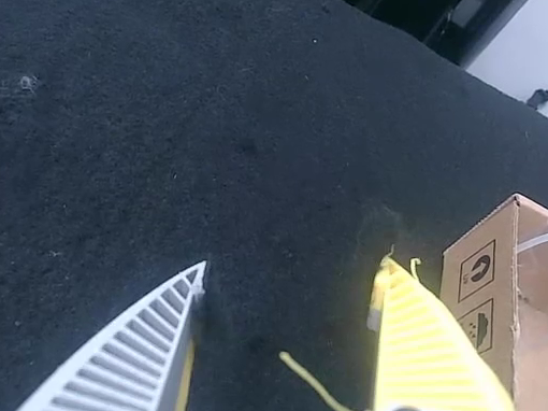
At what distance from the camera does point 448,406 appear? Don't use digits.
Eight centimetres.
At what distance from the camera does point 293,204 appear? Don't use digits.
Twenty-three centimetres.
At what distance from the camera does point 178,26 appear? Don't use digits.
Twenty-seven centimetres.
At what distance from the camera does point 82,330 appear? Don't use digits.
Seventeen centimetres.
At what distance from the camera does point 6,169 appear? Don't use digits.
Nineteen centimetres.
At what distance from the camera does point 427,307 appear? Don't use digits.
Eleven centimetres.
